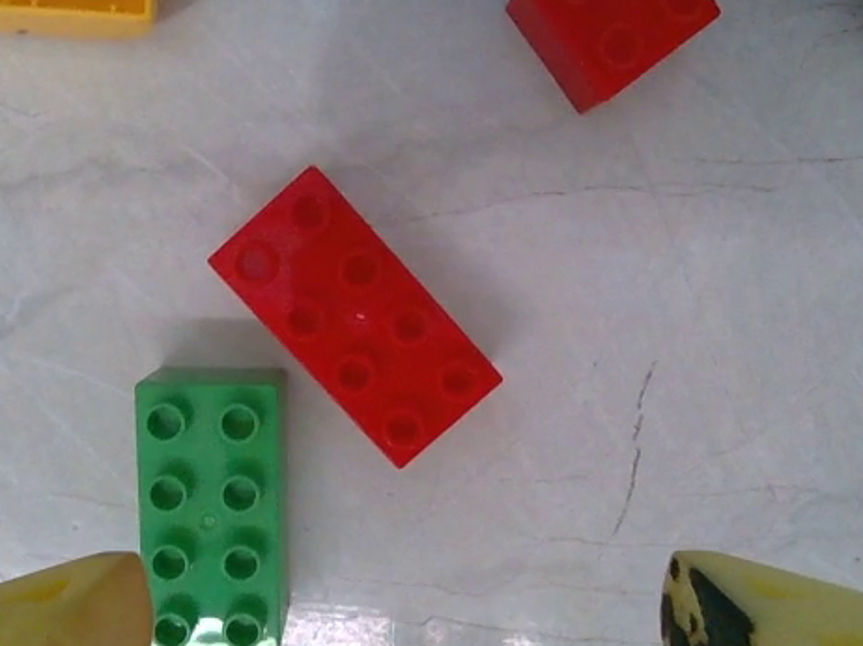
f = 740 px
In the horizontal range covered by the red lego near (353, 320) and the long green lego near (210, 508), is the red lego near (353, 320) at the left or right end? right
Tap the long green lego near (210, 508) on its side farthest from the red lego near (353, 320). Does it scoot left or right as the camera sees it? right
